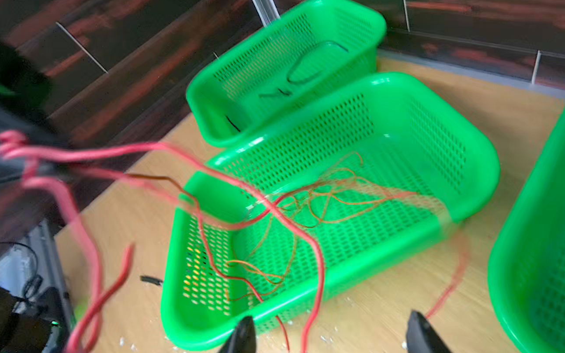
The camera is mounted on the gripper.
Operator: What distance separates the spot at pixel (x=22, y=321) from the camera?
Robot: ~0.497 meters.
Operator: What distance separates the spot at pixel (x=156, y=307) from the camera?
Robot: ~0.489 meters.
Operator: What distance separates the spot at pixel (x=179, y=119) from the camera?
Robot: ~0.849 meters.
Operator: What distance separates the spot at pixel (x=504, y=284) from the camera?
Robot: ~0.214 meters.
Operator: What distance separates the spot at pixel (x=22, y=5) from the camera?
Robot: ~0.598 meters.
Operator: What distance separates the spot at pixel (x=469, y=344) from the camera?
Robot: ~0.279 meters.
